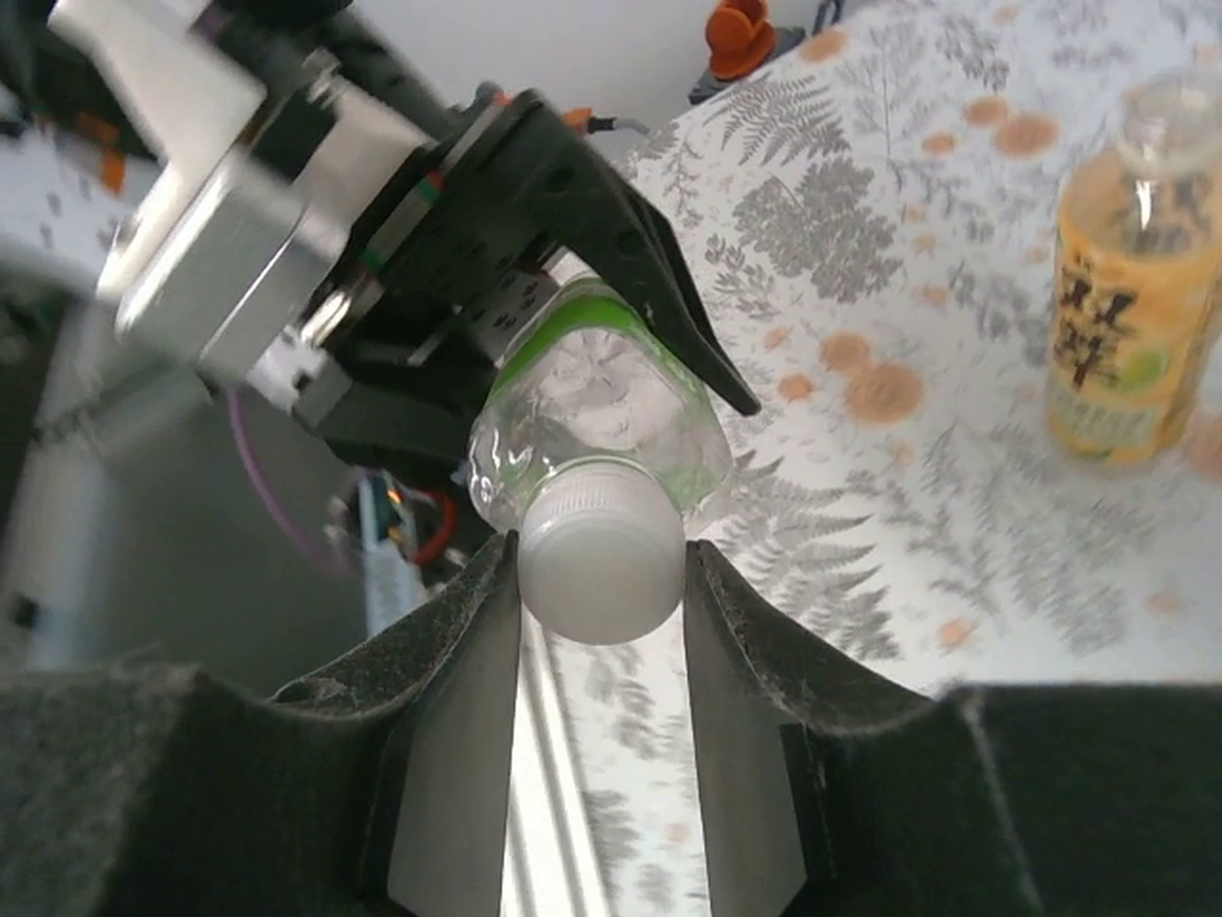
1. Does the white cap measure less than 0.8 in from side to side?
nope
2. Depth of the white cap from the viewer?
5 in
